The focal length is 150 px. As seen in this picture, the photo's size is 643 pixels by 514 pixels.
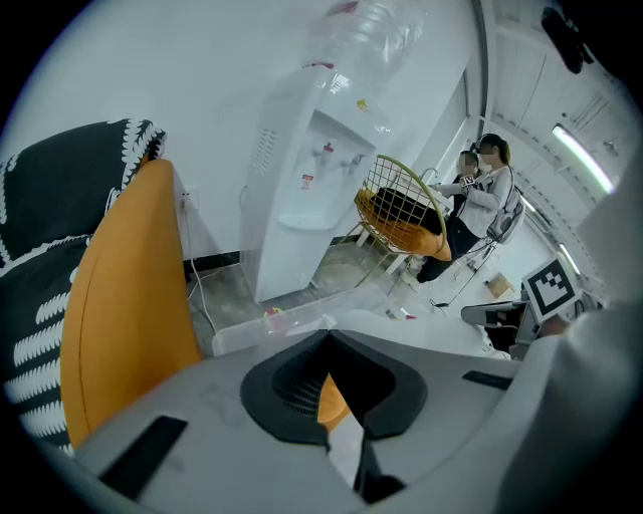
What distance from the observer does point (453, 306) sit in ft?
4.62

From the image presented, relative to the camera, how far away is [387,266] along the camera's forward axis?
1402mm

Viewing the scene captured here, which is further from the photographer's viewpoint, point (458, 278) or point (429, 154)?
point (458, 278)

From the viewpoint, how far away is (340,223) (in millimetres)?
572

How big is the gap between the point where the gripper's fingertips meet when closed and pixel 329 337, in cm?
1.4

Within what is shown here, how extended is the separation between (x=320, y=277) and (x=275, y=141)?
0.77 metres

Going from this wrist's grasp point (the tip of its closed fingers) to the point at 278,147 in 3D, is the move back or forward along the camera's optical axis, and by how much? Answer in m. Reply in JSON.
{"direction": "forward", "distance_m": 0.203}

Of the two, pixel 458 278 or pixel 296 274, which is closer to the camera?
pixel 296 274

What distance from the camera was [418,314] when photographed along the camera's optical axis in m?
1.07

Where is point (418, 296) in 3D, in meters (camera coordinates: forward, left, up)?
(1.256, -0.869, -0.372)

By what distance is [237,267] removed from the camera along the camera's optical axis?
2.439ft

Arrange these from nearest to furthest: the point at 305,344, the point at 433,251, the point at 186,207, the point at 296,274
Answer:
the point at 305,344, the point at 186,207, the point at 433,251, the point at 296,274

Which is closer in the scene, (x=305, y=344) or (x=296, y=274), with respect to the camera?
(x=305, y=344)

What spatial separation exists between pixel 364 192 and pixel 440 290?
1639 millimetres

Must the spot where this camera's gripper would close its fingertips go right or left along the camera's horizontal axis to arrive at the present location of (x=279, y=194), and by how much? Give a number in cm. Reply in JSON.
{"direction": "left", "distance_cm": 11.9}

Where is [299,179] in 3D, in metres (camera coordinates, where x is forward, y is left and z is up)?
(0.377, 0.066, 0.208)

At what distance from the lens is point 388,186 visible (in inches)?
45.14

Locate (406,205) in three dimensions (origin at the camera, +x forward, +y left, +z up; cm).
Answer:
(46.3, -27.6, 17.4)

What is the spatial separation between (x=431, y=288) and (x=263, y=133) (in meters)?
1.92

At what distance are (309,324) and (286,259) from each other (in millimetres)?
243

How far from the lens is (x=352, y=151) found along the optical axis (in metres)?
0.36

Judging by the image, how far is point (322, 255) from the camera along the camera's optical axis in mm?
669

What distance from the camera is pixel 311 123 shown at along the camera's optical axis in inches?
10.39

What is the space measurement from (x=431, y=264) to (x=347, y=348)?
1520 millimetres

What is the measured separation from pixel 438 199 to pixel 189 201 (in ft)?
4.69

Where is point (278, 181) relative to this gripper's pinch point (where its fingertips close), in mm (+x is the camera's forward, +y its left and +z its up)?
(220, 116, 233)

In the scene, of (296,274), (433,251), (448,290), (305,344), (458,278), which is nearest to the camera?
(305,344)
